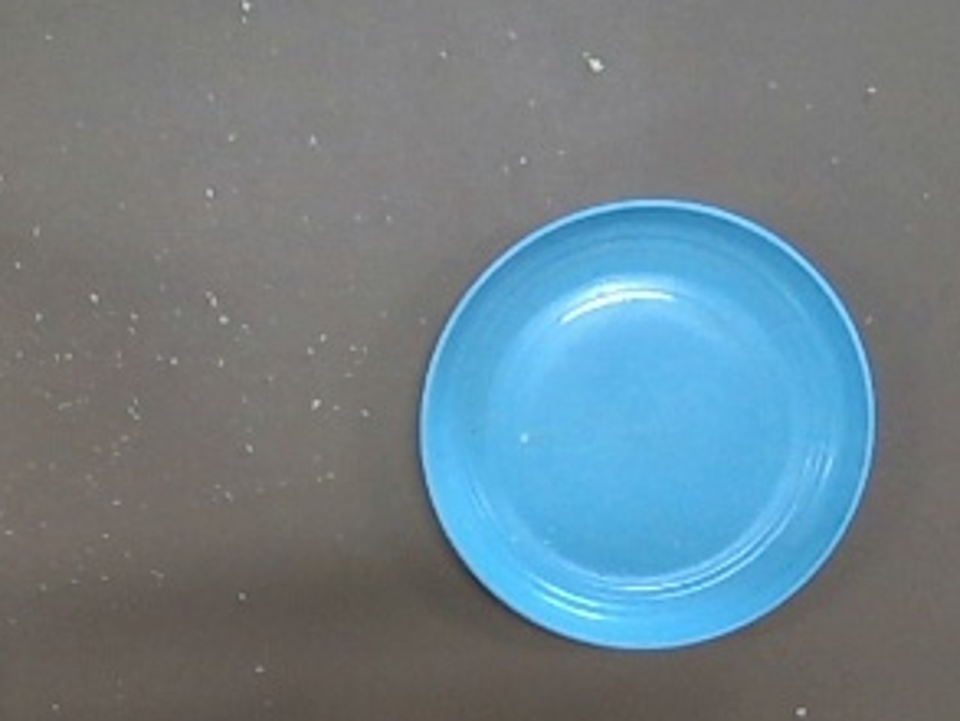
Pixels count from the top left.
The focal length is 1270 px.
If you push the blue plate located at <653, 388> toward the centre of the photo, on which side of it are you, left or right?

right

Is the part of the blue plate located at <653, 388> lost if only the right half of the frame is kept?

no

